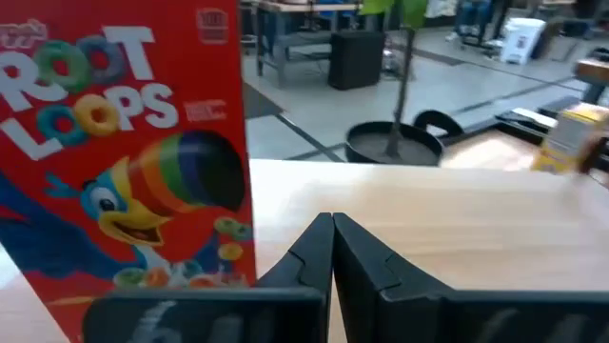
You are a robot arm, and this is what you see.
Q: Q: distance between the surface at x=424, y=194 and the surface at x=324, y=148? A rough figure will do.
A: 86 in
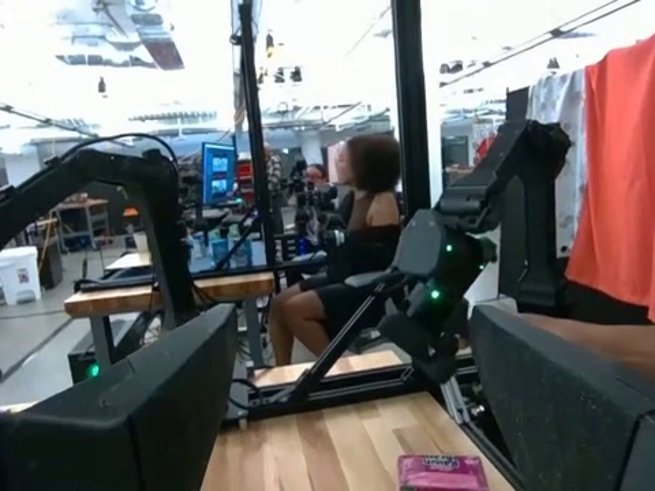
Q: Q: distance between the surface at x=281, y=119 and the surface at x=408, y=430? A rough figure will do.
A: 190 in
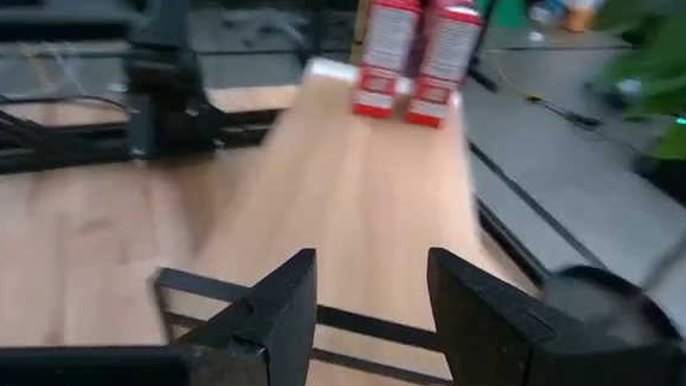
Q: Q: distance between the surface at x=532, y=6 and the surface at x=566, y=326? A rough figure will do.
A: 201 in
